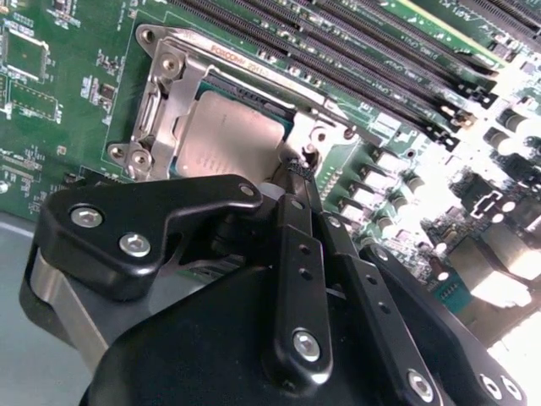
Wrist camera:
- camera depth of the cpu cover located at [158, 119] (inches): 6
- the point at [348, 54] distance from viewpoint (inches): 5
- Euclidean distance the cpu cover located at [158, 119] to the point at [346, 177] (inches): 4
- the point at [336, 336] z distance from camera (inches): 3
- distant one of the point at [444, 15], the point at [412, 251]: point at [412, 251]
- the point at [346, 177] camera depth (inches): 6
